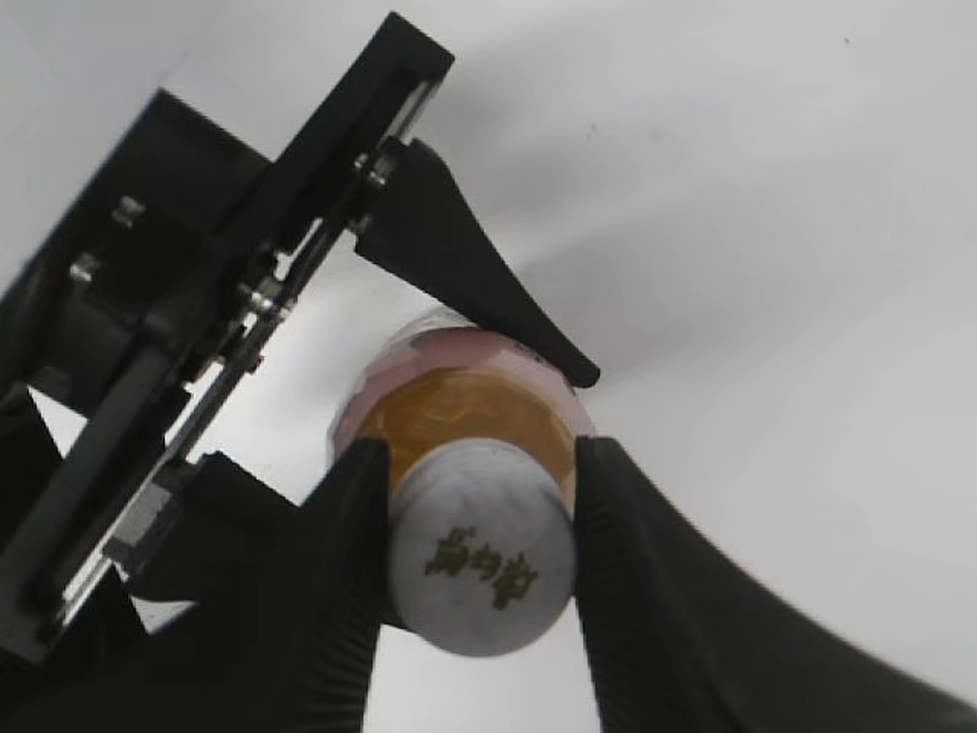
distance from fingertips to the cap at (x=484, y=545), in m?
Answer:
roughly 0.013 meters
